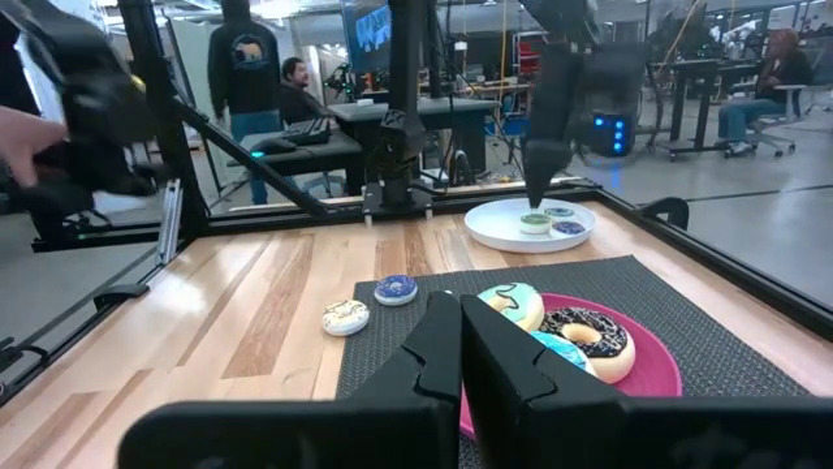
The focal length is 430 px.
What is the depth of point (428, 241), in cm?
64.5
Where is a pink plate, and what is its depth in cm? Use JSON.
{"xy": [652, 379], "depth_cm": 31.3}
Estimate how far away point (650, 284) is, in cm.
47.1
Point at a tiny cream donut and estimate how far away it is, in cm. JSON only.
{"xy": [348, 313], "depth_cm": 43.8}
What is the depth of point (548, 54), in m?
0.541
